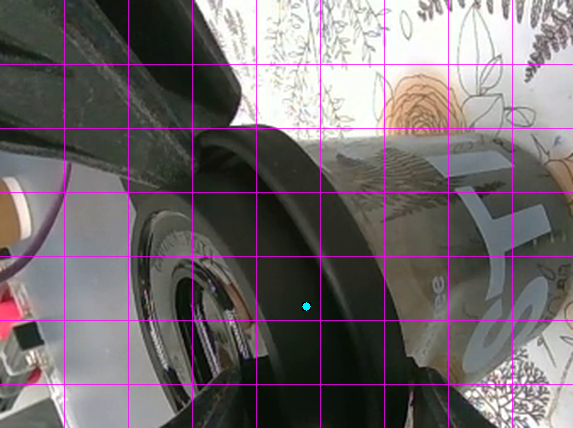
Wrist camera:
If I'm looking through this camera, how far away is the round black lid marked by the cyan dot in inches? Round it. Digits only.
5
